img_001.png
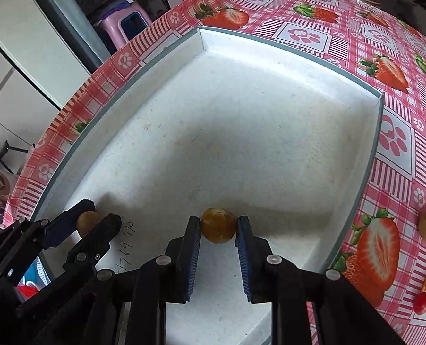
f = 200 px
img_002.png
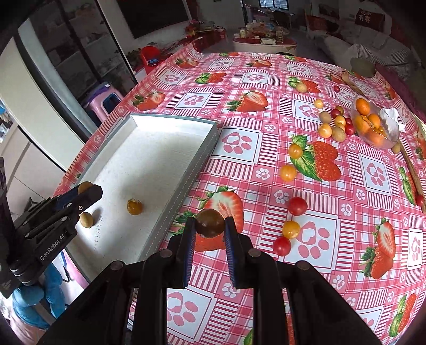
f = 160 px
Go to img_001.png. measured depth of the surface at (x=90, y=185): 16.6 cm.
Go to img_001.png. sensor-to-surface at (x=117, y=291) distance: 6.4 cm.
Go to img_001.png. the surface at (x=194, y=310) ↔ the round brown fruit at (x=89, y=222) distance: 10.0 cm.
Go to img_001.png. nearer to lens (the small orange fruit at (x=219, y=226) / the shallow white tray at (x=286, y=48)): The small orange fruit.
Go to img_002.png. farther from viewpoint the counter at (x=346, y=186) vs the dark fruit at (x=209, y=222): The counter.
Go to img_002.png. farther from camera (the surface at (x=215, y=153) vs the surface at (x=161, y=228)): The surface at (x=215, y=153).
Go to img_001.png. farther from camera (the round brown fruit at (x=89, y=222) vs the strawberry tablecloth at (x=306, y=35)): The strawberry tablecloth.
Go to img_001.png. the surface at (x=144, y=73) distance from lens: 17.2 cm.
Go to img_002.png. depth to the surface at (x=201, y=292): 15.2 cm.
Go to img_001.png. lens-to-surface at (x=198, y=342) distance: 10.1 cm.
